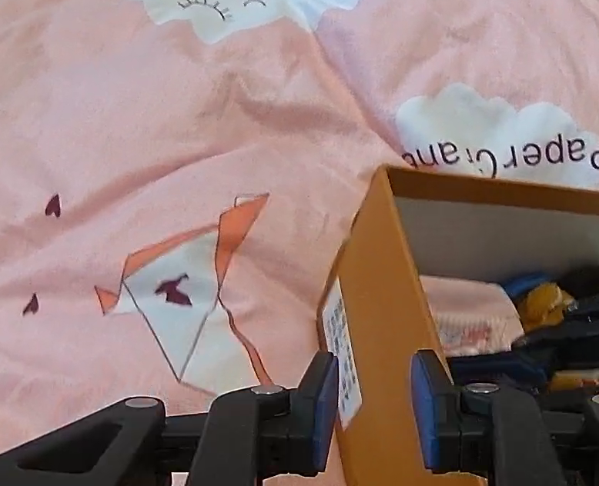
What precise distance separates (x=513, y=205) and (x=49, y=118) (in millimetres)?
298

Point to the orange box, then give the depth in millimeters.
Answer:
[377, 284], 226 millimeters

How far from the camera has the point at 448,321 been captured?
10.44 inches

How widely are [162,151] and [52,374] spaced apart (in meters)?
0.15

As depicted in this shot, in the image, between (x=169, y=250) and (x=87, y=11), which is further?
(x=87, y=11)

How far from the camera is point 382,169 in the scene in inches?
9.30

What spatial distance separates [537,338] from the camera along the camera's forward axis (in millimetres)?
210

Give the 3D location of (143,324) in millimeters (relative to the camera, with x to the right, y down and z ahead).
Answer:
(-76, 39, 269)

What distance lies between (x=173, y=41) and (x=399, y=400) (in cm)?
32.6

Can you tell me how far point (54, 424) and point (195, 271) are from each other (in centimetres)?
10.5

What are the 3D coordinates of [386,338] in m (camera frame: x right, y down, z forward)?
(0.032, 0.036, 0.211)

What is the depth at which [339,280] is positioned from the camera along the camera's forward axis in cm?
27.2

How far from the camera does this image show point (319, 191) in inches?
13.64

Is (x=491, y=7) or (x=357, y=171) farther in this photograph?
(x=491, y=7)

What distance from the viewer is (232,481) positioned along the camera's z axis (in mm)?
75

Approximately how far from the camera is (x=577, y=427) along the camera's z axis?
88 millimetres

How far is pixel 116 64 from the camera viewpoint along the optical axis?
0.40 metres

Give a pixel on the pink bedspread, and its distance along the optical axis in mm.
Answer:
(69,99), 373 mm

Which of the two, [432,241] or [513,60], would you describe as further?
[513,60]
